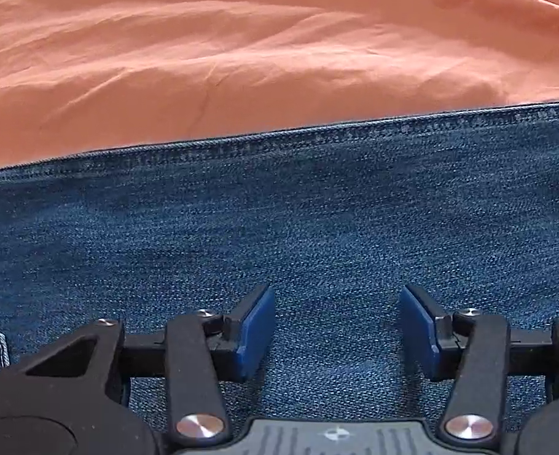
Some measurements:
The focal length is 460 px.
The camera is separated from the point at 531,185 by 19.1 centimeters.
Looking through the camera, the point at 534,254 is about 17.3 centimeters away.
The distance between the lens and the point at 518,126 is 20.5 centimeters.
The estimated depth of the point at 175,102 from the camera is 25.0 centimeters.
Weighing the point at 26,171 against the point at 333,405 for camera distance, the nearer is the point at 333,405.
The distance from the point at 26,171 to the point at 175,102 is 9.3 centimeters.
